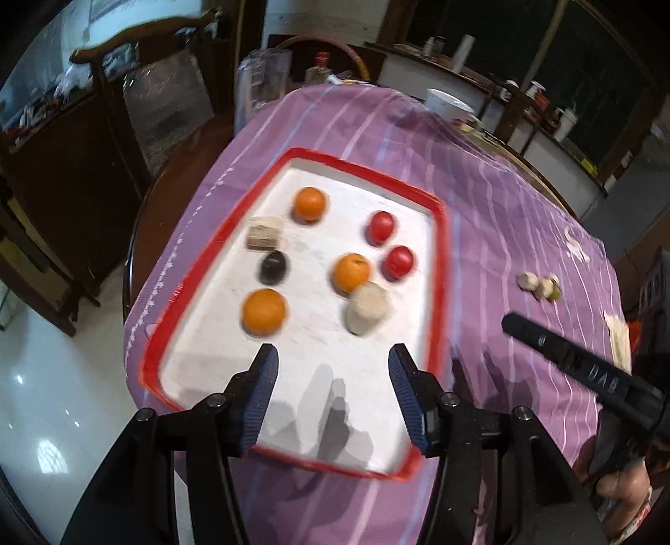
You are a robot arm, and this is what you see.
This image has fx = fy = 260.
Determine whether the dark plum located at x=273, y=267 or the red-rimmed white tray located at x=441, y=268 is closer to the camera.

the dark plum

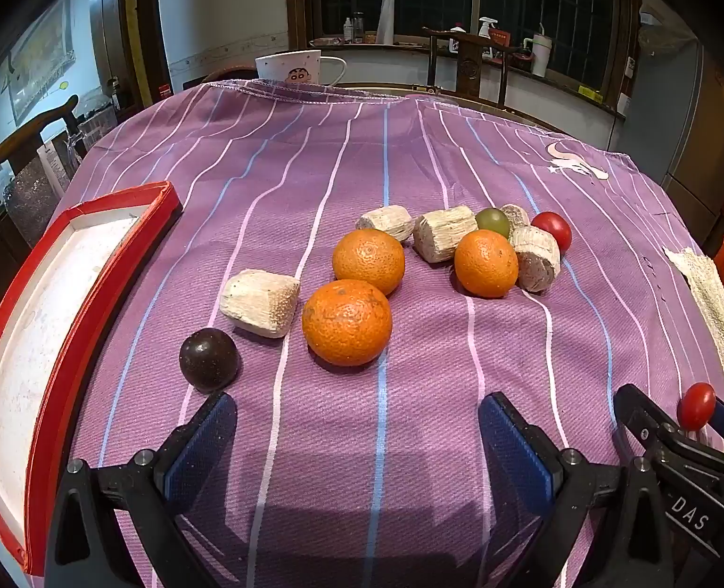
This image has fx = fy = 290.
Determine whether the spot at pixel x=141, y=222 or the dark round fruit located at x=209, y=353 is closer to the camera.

the dark round fruit located at x=209, y=353

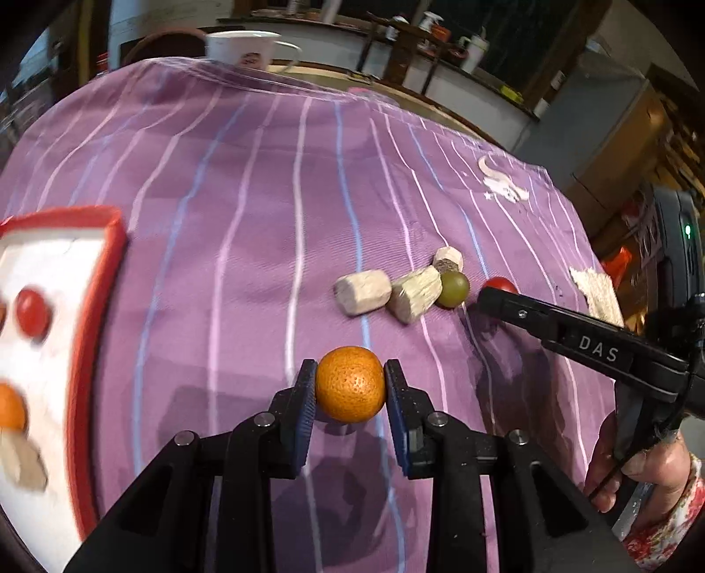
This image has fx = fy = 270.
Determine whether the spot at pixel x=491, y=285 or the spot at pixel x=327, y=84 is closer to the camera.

the spot at pixel x=491, y=285

